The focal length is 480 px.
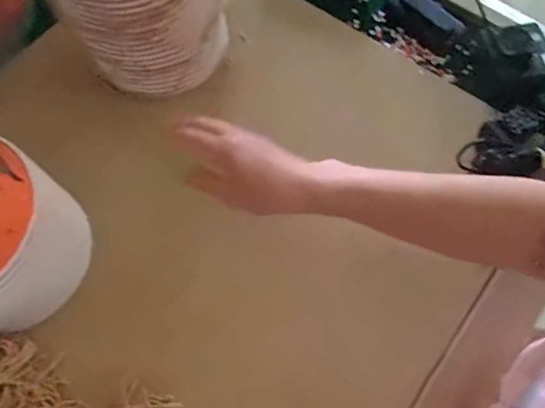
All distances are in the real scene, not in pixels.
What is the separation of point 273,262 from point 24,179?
0.234 meters

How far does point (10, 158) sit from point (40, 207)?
0.221 feet

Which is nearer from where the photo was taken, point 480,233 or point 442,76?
point 480,233

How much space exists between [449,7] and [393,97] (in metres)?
0.131

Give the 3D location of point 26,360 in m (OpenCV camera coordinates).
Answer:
(-0.218, 0.140, 0.439)

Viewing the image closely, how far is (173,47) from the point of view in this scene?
0.505 m

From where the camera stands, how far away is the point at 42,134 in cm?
60.4

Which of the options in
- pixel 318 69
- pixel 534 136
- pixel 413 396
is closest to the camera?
pixel 413 396

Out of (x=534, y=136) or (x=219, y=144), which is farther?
(x=534, y=136)

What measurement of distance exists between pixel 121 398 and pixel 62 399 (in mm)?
51

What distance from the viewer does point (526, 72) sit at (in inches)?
21.10

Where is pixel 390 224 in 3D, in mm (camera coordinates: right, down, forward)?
(100, 18, 397)

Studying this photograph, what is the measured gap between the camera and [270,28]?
2.058 feet

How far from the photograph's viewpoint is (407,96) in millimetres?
613

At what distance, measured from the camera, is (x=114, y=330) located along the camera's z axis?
1.585 ft

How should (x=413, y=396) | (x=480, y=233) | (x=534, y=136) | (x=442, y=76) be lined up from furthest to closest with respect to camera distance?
1. (x=442, y=76)
2. (x=534, y=136)
3. (x=413, y=396)
4. (x=480, y=233)

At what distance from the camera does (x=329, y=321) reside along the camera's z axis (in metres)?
0.482

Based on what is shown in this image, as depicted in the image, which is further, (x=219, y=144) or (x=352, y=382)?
(x=352, y=382)

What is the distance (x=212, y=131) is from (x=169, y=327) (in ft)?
0.692

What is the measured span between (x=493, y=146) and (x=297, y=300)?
0.864 feet

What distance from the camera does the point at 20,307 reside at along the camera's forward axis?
1.458ft

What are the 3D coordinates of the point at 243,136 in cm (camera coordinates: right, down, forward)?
(-2.4, -5.8, 41.1)

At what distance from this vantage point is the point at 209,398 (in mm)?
478
